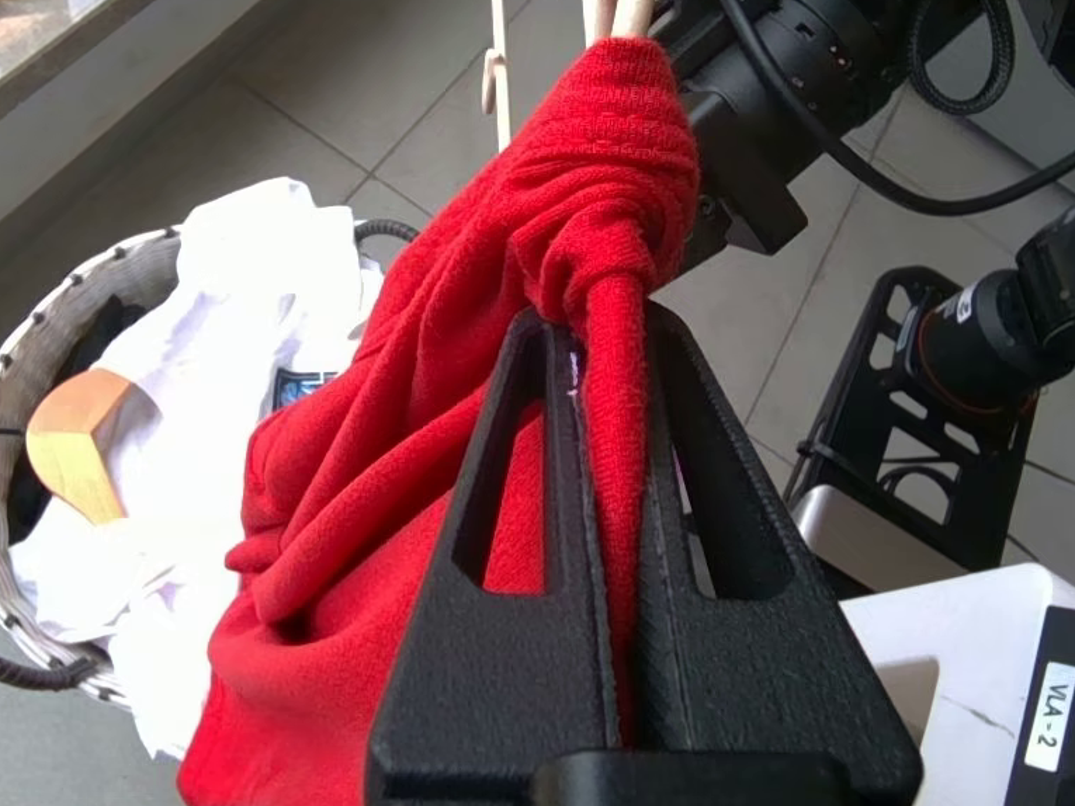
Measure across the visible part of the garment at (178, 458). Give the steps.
True size ≈ 38.4 cm
Endpoints: (100, 643), (296, 183)
Size in pixels = √((296 - 100)² + (643 - 183)²) = 500 px
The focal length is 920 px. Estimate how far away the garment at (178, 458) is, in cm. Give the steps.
Depth = focal length × true size / size in pixels = 920 × 38.4 / 500 = 70.7 cm
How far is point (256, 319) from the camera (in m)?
0.751
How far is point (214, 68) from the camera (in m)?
1.199
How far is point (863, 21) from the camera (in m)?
0.346
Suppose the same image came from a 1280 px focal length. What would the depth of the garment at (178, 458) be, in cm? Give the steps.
Depth = focal length × true size / size in pixels = 1280 × 38.4 / 500 = 98.3 cm
